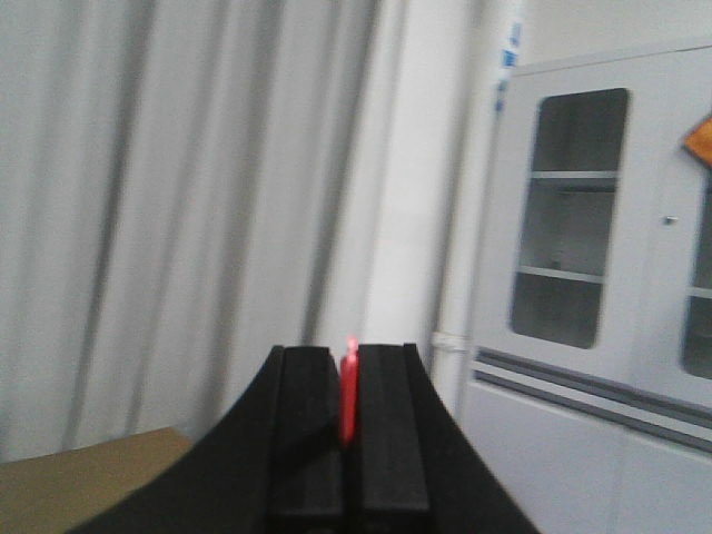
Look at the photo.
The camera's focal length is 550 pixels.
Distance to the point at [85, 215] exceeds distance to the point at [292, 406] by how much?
1028 mm
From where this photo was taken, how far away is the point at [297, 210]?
1393 mm
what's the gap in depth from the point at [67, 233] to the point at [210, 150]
170 mm
